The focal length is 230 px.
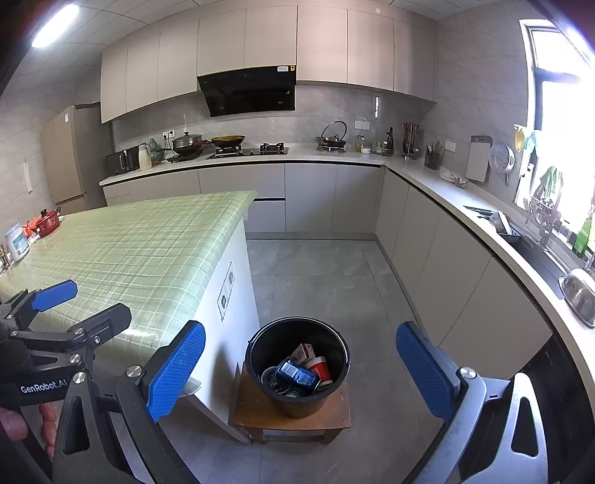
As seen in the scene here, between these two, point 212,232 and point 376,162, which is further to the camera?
point 376,162

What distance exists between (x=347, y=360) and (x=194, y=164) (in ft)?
6.281

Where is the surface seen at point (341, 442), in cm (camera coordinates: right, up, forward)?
(19.4, -84.2, 78.0)

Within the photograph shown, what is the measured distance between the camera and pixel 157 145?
193.3 centimetres

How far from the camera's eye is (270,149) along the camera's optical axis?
6.108 ft

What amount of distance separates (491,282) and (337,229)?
1549 mm

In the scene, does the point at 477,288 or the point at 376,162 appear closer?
the point at 477,288

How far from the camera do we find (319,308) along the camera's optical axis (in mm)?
1491

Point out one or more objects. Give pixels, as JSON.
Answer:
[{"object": "white jar", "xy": [17, 244]}, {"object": "red pot", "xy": [47, 223]}, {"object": "bucket", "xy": [298, 404]}]

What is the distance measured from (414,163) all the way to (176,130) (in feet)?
8.151

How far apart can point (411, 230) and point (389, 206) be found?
417mm

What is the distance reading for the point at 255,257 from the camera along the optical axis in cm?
194.4

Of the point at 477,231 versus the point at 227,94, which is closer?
the point at 477,231

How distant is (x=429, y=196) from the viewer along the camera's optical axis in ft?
3.891

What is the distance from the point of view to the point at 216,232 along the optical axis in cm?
56.8

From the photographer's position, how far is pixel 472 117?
1105 millimetres

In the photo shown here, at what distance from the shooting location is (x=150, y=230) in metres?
0.579

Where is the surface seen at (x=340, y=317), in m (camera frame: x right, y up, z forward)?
(0.261, -0.383, 1.421)
